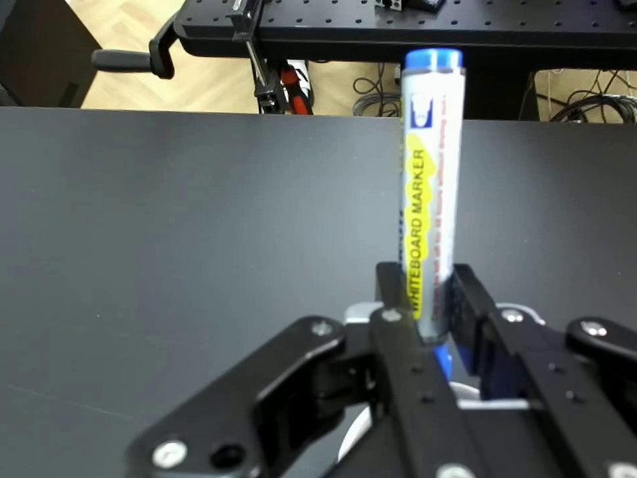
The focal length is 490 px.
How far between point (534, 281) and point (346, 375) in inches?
11.08

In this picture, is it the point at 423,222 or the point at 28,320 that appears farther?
the point at 28,320

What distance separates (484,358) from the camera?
0.131 meters

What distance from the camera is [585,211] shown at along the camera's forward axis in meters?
0.376

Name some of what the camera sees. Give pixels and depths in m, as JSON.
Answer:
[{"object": "slim whiteboard marker", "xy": [431, 198], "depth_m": 0.147}]

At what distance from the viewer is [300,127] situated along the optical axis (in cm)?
47.7

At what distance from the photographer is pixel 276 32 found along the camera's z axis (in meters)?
0.489

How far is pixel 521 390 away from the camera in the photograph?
100 millimetres

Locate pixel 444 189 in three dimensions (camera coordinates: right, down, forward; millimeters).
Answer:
(39, -15, 146)

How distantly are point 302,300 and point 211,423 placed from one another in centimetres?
29.5

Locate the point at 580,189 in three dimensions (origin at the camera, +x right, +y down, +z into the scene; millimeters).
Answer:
(214, -40, 387)

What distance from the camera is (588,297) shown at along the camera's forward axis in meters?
0.342

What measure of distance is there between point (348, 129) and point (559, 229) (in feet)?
0.683

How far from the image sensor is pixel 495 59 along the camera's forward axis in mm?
454

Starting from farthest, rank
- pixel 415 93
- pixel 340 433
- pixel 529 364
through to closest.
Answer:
pixel 340 433
pixel 415 93
pixel 529 364

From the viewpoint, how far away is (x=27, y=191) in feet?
1.640

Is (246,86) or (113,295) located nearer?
(113,295)

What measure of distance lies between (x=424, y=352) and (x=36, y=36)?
68.05 inches
